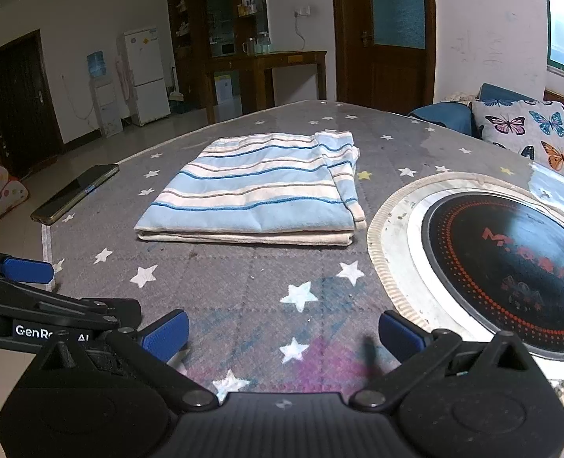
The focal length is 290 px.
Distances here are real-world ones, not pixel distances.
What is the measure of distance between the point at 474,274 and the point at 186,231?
0.817 feet

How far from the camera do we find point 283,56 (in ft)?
6.351

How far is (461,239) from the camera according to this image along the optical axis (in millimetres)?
242

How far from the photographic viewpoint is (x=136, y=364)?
0.221ft

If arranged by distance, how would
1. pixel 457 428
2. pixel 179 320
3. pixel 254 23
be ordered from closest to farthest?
1. pixel 457 428
2. pixel 179 320
3. pixel 254 23

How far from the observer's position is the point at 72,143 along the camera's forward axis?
338.9 centimetres

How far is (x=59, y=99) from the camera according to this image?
2.990 m

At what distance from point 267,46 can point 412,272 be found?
267.3cm

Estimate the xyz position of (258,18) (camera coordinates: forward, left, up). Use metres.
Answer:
(2.571, 0.249, 2.278)

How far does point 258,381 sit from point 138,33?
14.638 feet

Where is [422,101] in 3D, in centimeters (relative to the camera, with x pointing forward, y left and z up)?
(183.1, -102.4, 94.2)

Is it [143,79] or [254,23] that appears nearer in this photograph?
[254,23]

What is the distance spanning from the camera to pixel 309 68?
2.363m

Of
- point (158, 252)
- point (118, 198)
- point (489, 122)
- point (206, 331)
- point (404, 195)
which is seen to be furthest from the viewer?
point (489, 122)

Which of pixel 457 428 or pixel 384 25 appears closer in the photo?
pixel 457 428

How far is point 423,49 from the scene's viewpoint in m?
1.697

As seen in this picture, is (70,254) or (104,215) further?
(104,215)

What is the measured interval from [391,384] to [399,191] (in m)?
0.285

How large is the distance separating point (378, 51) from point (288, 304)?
2.495 m

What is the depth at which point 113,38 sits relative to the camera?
3106 millimetres

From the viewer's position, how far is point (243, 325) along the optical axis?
0.179 metres

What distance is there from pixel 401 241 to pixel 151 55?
4339mm

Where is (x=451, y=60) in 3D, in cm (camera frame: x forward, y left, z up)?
(147.2, -111.6, 113.4)
